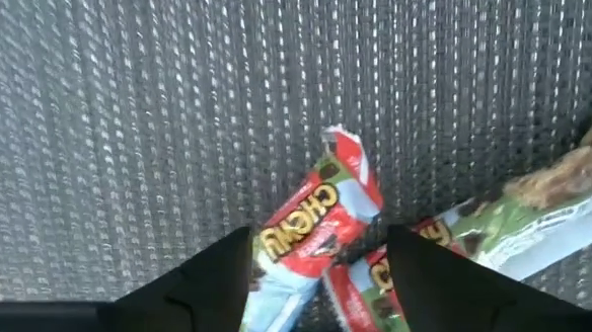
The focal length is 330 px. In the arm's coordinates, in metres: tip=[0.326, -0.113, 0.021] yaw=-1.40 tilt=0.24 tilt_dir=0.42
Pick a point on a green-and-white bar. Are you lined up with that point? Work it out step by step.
Green-and-white bar: at (533, 218)
Spot straight below the gripper: (322, 241)
Error right in the picture ≈ 0.069 m
Error up in the picture ≈ 0.008 m
Picture right, in the arm's axes = (cos(yaw), sin(yaw)) = (cos(-1.40), sin(-1.40)) = (0.170, -0.985)
Picture up, in the arm's axes = (-sin(yaw), cos(yaw)) = (0.985, 0.170)
Move = error right * picture right + error up * picture up = 0.069 * (0.170, -0.985) + 0.008 * (0.985, 0.170) = (0.020, -0.067) m
Goal = tip + move = (0.326, -0.113) + (0.020, -0.067) = (0.346, -0.180) m
Length of the move = sqrt(0.020^2 + (-0.067)^2) = 0.070 m
Lined up (within 0.02 m)? 0.070 >= 0.02, so no
